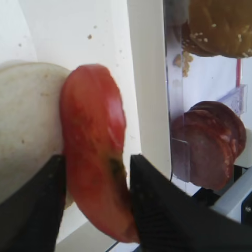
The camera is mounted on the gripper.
To point straight at the tomato slice located at 95,147, the robot's hand shifts in its camera picture up.
Judging by eye, the tomato slice located at 95,147 is 12 cm from the camera.
